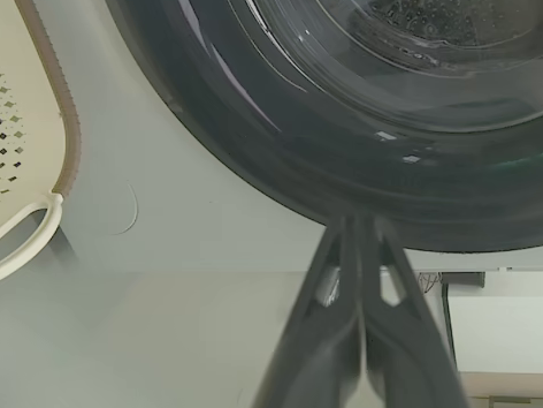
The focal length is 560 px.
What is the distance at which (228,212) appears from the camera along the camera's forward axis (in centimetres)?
50.0

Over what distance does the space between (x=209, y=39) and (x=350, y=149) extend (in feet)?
0.444

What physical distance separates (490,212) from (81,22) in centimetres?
34.1

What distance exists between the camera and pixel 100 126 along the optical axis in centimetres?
48.2

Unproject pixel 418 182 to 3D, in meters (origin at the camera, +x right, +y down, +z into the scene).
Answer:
(0.114, -0.016, 0.423)

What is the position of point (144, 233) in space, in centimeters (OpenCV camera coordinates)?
(-11.4, 2.7, 53.8)

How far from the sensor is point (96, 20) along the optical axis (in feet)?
1.409

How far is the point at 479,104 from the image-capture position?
0.423 meters

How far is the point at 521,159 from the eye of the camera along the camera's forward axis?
0.391 meters

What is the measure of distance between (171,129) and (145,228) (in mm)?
112

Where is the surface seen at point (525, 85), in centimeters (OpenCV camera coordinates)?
(19.4, -9.0, 40.4)

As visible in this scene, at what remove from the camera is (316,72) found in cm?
44.3

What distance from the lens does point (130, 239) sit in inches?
21.46

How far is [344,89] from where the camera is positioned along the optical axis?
44.6cm

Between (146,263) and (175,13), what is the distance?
256mm

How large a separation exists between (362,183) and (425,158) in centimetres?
5.5

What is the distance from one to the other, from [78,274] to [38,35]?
0.257m

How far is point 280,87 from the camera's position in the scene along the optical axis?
445 millimetres
